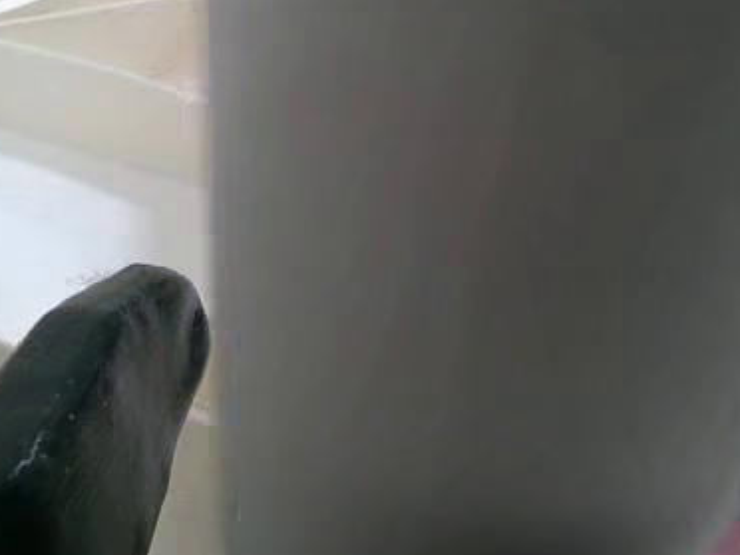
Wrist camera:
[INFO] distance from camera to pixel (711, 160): 4.9 centimeters
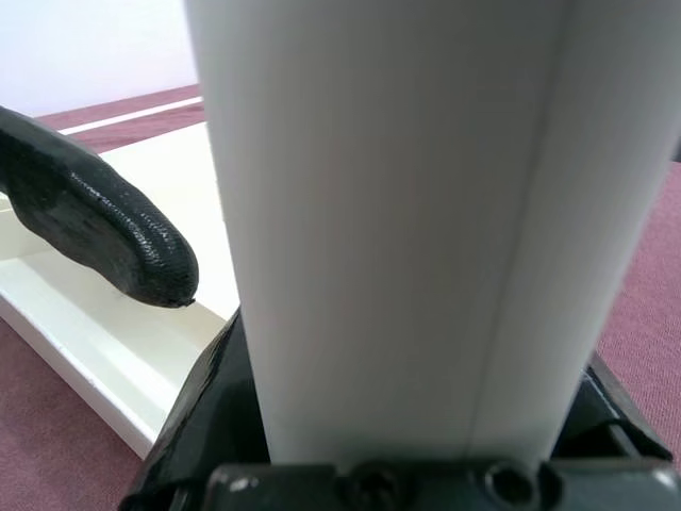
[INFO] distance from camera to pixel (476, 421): 6.3 centimeters
